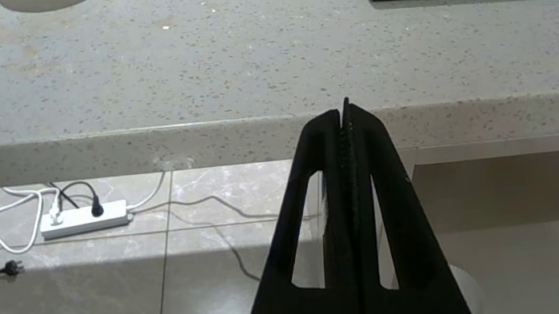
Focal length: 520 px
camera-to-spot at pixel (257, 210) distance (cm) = 138.0
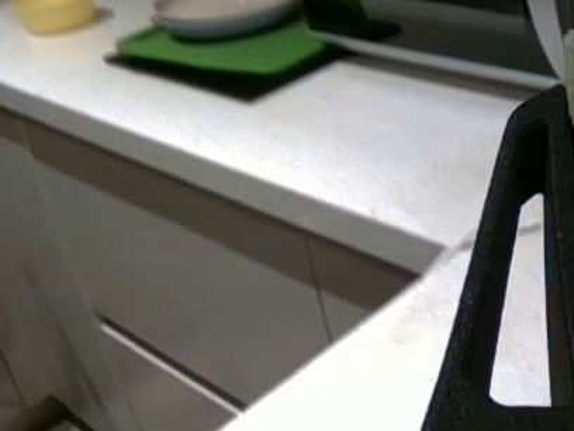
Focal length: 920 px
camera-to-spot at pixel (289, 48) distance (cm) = 107.2
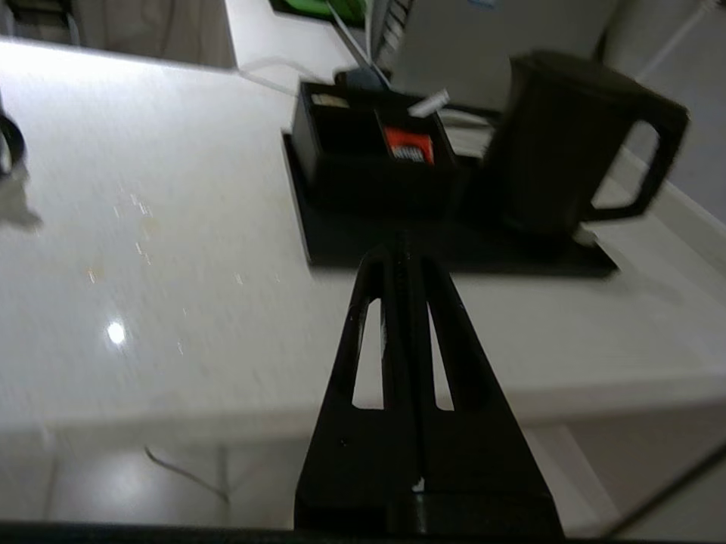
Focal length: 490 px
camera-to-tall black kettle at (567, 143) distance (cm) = 46.6
